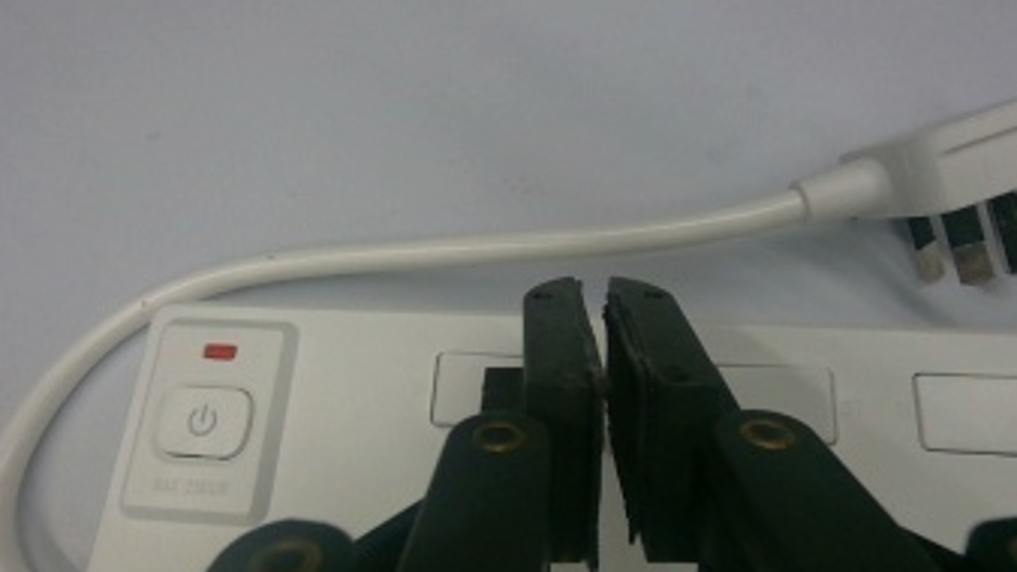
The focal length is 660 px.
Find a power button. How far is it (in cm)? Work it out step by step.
Location: (206, 416)
Endpoints: (202, 455), (207, 386)
Apparent span = √((207 − 202)² + (455 − 386)²) = 69 px
Physical span ≈ 1.3 cm
Distance = focal length × physical span / apparent span = 660 × 1.3 / 69 = 12.4 cm
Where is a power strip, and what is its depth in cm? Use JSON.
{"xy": [299, 404], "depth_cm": 12.6}
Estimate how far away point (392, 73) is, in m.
0.183
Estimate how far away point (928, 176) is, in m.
0.123
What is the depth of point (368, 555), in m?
0.061
